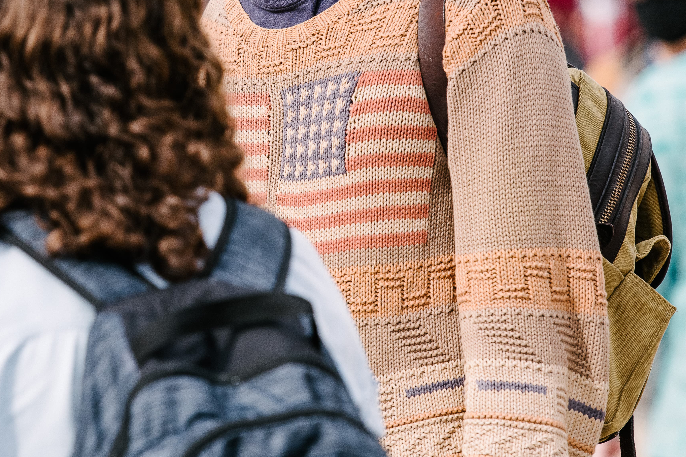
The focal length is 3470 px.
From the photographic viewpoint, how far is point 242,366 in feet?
12.0

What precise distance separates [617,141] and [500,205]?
515 millimetres

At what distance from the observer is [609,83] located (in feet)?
41.4

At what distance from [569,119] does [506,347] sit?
379 mm

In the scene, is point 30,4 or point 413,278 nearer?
point 30,4

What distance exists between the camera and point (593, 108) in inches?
201

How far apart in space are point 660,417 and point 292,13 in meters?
2.68

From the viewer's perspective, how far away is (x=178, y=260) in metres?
3.74

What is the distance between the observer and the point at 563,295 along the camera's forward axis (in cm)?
470

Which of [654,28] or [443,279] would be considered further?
[654,28]

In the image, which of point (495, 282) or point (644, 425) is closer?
point (495, 282)

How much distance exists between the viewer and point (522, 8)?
4779 millimetres

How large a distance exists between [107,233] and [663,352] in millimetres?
4234

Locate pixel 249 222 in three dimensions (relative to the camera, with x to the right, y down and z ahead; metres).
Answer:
(-0.11, -0.01, 3.96)

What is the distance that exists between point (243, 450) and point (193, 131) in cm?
54

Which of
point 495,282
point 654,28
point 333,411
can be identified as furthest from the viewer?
point 654,28

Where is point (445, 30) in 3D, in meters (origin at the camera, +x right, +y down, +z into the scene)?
(0.14, -0.27, 4.77)

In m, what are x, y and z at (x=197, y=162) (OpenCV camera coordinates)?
(-0.16, -0.07, 3.89)

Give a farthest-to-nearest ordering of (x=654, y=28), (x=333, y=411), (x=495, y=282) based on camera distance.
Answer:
(x=654, y=28) → (x=495, y=282) → (x=333, y=411)

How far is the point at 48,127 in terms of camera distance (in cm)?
378

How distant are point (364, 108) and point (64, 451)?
1245 millimetres

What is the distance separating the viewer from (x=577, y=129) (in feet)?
16.5

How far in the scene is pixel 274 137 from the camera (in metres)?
5.01
